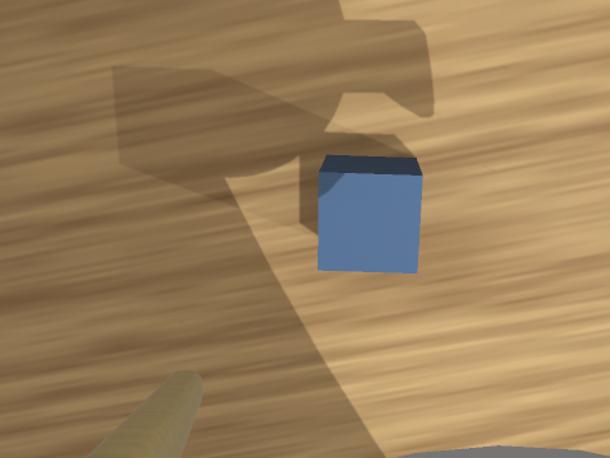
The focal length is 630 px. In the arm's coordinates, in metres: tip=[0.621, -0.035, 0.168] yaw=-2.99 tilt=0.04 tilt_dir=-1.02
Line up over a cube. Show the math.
Cube: at (369, 214)
Spot straight below the gripper: (399, 227)
Gap right in the image ≈ -0.010 m
Gap up in the image ≈ 0.006 m
Image right, in the arm's axes = (cos(yaw), sin(yaw)) = (cos(-2.99), sin(-2.99)) = (-0.989, -0.151)
Image up, in the arm's axes = (-sin(yaw), cos(yaw)) = (0.151, -0.989)
Move = gap right · image right + gap up · image up = -0.010 · (-0.989, -0.151) + 0.006 · (0.151, -0.989) = (0.011, -0.004) m
Target = tip + move = (0.621, -0.035) + (0.011, -0.004) = (0.632, -0.039) m
Distance to move = √(0.011² + (-0.004)²) = 0.012 m
Lined up already (within 0.02 m)? 0.012 < 0.02, so yes
